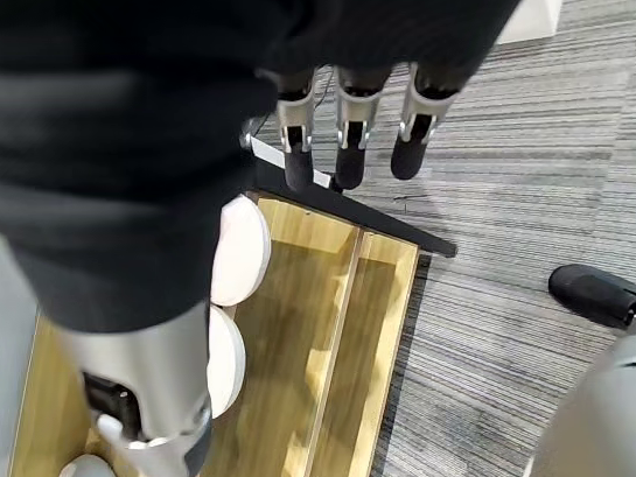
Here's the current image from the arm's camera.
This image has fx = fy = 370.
### Where along the depth axis is the spot at (325, 204), counting from the camera? Give it in m. Round it.
0.35 metres

### What distance is the spot at (228, 251) from the camera at? Give it in m. Round it.
0.30 metres

### Along the viewing direction, how far away is the spot at (502, 420)? Give it in m. Round it.
0.58 metres

### how far between the spot at (627, 209) and the spot at (292, 350)
Give it in m. Round it.
0.50 metres

### What is the distance between the camera and the spot at (456, 276)? Give it in m. Round it.
0.66 metres

### If I'm looking through this camera, how far away is the spot at (621, 20)? Give it in m. Round it.
0.59 metres

### How far off is the spot at (292, 350) from whoever took this picture? Give it in m. Round it.
0.47 metres

### The spot at (627, 209) — depth? Give it in m. Round it.
0.55 metres

